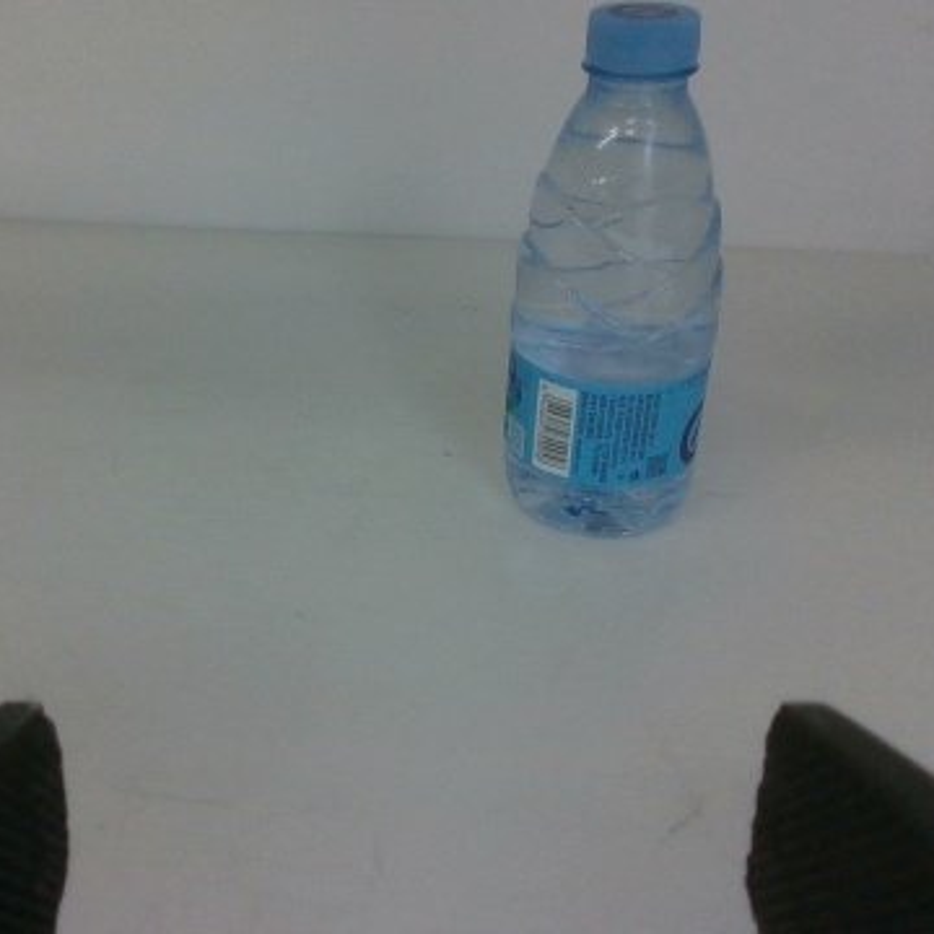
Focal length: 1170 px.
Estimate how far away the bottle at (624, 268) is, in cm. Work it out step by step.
True size ~ 5.9 cm
Opposite edges: (518, 255), (719, 281)
Size in pixels = sqrt((719 - 518)**2 + (281 - 255)**2) = 203 px
Distance from the camera = focal length * true size / size in pixels = 1170 * 5.9 / 203 = 34.0 cm
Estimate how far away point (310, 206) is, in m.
0.64
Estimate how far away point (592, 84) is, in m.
0.32
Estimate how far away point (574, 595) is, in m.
0.37
